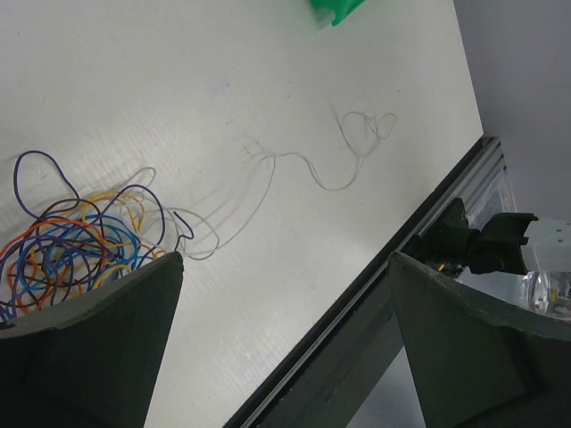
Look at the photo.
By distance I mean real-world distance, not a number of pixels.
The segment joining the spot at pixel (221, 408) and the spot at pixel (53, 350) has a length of 13.9 in.
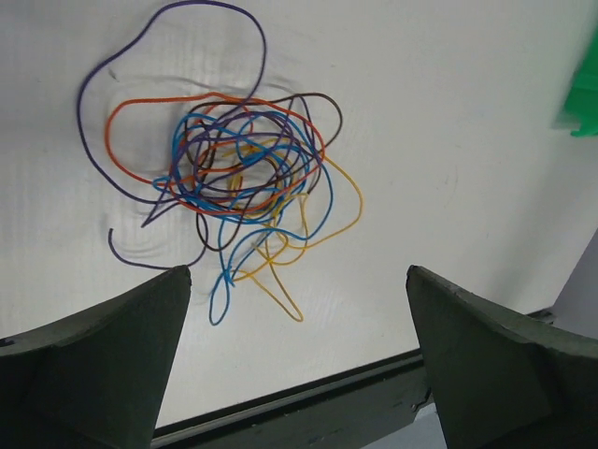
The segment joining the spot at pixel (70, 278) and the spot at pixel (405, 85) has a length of 10.5 in.
